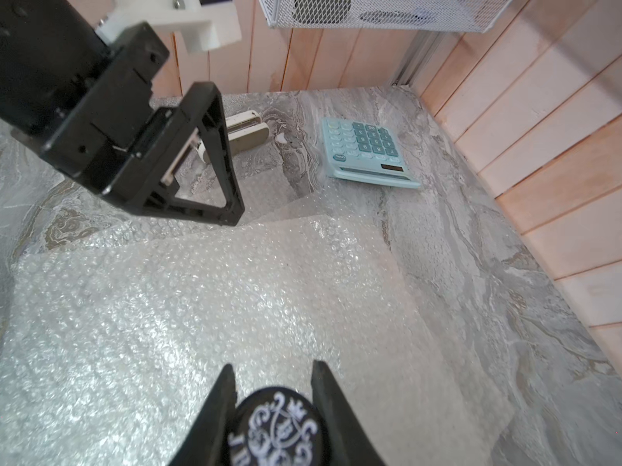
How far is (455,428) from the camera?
274mm

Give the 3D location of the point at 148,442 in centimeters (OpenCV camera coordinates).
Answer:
(-13.1, 15.8, 19.7)

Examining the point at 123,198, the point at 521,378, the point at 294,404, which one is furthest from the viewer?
the point at 521,378

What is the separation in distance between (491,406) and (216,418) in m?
0.330

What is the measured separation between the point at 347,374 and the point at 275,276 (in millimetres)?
116

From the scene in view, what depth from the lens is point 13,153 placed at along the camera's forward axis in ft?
0.870

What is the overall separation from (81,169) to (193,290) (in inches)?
7.37

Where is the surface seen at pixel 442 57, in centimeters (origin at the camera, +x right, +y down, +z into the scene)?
(24.0, -30.6, 52.0)

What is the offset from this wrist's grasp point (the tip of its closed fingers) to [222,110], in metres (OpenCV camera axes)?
(-0.031, -0.105, 0.026)

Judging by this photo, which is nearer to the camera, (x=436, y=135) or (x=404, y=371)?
(x=404, y=371)

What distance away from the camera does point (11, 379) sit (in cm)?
18.5

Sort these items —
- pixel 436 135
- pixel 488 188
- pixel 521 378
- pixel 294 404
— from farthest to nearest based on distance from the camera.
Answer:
pixel 436 135, pixel 488 188, pixel 521 378, pixel 294 404

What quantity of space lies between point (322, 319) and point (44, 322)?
0.263m

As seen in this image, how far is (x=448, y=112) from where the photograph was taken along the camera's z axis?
528mm

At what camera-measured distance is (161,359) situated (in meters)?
0.223

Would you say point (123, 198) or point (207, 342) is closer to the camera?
point (123, 198)

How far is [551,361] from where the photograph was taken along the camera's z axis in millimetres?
339

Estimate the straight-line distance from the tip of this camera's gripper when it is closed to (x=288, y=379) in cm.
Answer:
17.3

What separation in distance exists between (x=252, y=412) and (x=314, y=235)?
0.262 metres

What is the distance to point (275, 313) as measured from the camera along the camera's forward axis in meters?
0.272

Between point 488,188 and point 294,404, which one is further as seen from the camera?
point 488,188

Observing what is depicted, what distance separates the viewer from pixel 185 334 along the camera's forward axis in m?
0.238

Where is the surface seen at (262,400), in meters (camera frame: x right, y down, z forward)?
(-0.014, 0.044, 0.073)

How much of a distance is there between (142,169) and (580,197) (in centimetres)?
51.4

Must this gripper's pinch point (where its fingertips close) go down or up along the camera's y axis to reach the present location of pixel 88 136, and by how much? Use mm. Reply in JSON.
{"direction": "up", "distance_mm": 84}

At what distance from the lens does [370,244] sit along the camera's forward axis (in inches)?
13.58

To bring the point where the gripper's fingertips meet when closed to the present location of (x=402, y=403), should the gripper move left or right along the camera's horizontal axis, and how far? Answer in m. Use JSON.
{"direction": "right", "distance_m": 0.098}
